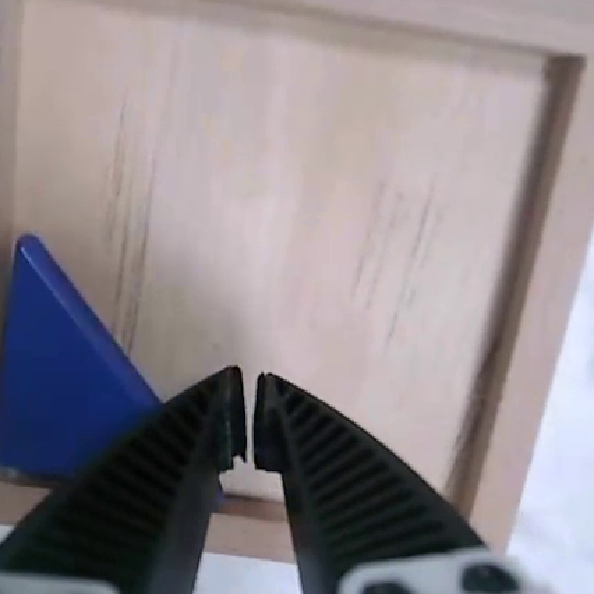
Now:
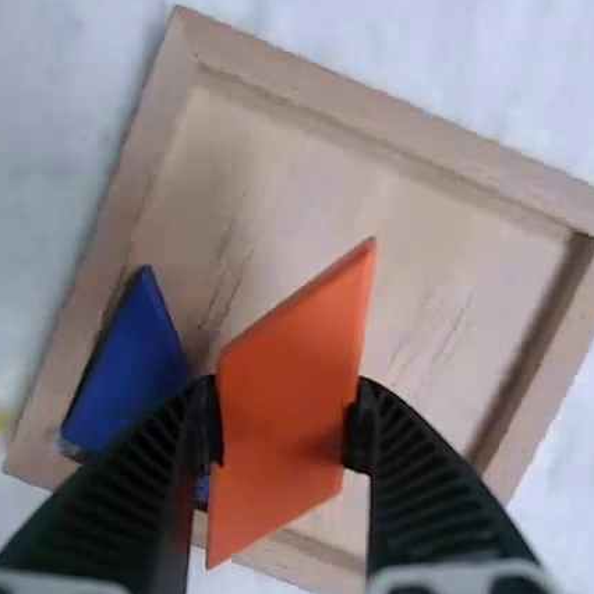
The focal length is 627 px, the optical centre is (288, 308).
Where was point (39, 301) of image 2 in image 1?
out of view
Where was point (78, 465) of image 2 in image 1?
[19, 486]
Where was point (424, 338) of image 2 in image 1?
[390, 242]
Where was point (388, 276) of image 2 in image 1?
[325, 177]
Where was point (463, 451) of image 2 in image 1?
[472, 367]
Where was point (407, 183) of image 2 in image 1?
[319, 51]
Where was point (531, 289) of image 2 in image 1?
[511, 147]
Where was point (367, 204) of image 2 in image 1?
[275, 91]
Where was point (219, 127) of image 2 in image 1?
[65, 42]
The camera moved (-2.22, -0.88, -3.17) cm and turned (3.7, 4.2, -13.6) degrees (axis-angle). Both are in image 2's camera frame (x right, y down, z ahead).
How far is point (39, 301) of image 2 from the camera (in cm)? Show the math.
In image 1: out of view, so can't triangulate
Estimated depth ≈ 15.7 cm
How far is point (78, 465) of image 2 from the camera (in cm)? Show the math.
In image 1: (19, 486)
Lens distortion: small
Without the rotation = (19, 486) rotated by (-3.7, -4.2, 13.6) degrees = (-84, 460)
Parallax in x = -84 - 78 = -162 px
Pixels from centre = -84 - 288 = -372 px
Depth = (focal length × move right - pixels from centre × move ahead) / parallax = (627 × (-2.22) - (-372) × (-3.17)) / (-162) = (-1391.94 - 1179.24) / (-162) = -2571.18 / (-162) = 15.9 cm
